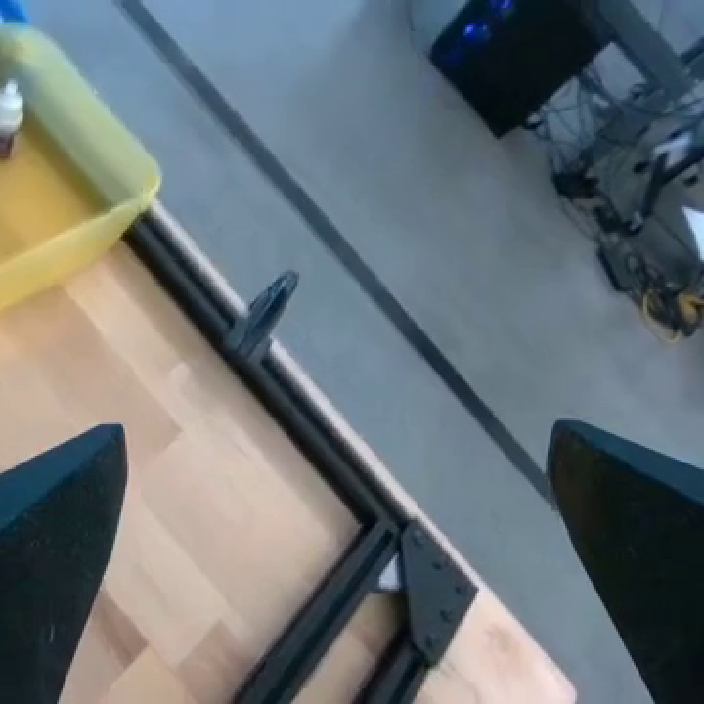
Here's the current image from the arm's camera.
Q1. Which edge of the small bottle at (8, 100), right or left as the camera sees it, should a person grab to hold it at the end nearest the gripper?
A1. right

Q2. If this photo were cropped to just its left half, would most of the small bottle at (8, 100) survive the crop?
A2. yes

